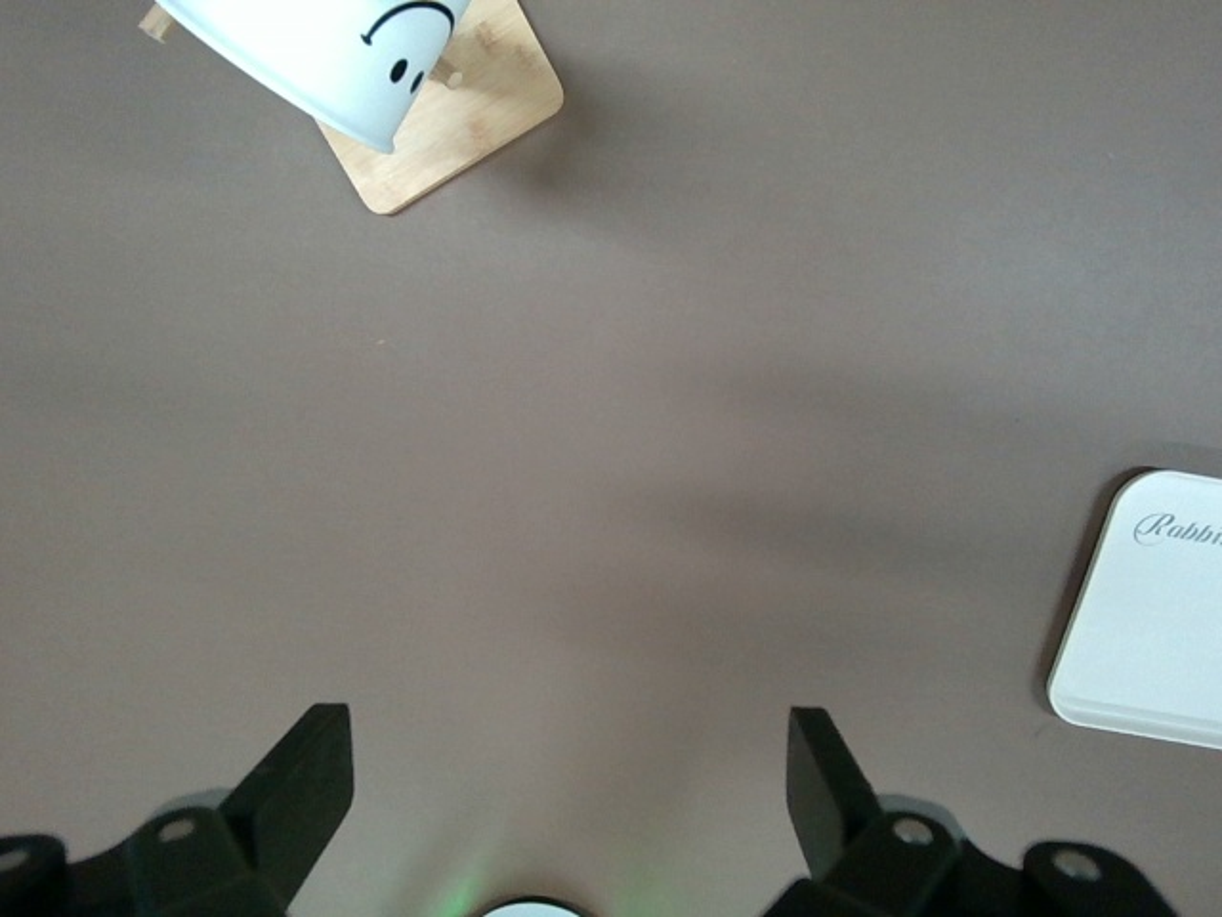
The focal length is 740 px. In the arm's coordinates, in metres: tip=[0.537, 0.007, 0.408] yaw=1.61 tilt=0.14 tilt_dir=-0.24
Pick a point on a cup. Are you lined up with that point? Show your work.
Cup: at (316, 60)
Going straight down, the gripper lands at: (624, 428)
Error right in the picture ≈ -0.095 m
Error up in the picture ≈ 0.178 m
Picture right, in the arm's axes = (cos(yaw), sin(yaw)) = (cos(1.61), sin(1.61)) = (-0.039, 0.999)
Picture up, in the arm's axes = (-sin(yaw), cos(yaw)) = (-0.999, -0.039)
Move = error right × picture right + error up × picture up = -0.095 × (-0.039, 0.999) + 0.178 × (-0.999, -0.039) = (-0.174, -0.102) m
Goal = tip + move = (0.537, 0.007) + (-0.174, -0.102) = (0.363, -0.095) m
Length of the move = √((-0.174)² + (-0.102)²) = 0.202 m
Lined up (within 0.02 m)? 0.202 ≥ 0.02, so no
